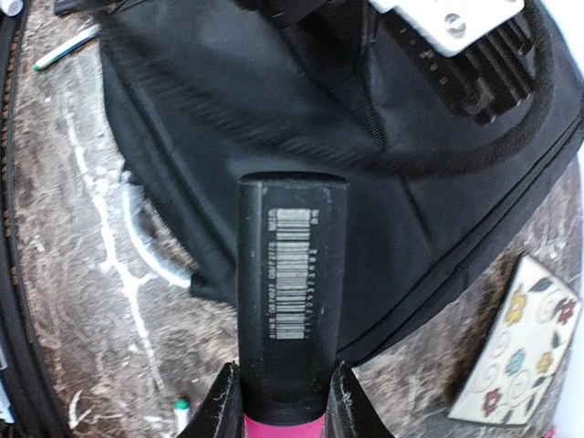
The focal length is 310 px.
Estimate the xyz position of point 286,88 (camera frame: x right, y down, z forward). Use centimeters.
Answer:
(0.1, -7.9, 17.7)

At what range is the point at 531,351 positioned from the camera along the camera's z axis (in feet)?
0.978

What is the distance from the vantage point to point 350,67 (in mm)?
179

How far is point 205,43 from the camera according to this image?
173 millimetres

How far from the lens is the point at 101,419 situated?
0.228 metres

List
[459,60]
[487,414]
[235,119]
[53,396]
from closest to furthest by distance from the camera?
[459,60], [235,119], [53,396], [487,414]

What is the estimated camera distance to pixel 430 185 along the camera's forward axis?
18.5 centimetres

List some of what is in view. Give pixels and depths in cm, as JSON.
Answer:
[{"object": "black marker", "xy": [292, 274], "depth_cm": 7.6}, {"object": "flowered tile", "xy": [516, 351], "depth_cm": 29.1}]

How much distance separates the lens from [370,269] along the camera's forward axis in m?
0.174

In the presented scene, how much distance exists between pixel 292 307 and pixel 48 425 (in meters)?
0.349

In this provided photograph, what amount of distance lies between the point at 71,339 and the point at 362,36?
32.5cm

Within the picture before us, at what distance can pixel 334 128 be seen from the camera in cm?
18.0

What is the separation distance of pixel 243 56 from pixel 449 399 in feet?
1.296

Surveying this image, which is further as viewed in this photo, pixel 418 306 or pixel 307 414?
pixel 418 306

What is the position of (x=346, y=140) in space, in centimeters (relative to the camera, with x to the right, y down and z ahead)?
(3.7, -4.7, 18.0)

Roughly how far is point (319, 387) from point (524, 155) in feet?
0.781

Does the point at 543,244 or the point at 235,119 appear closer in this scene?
the point at 235,119

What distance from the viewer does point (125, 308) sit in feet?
0.759
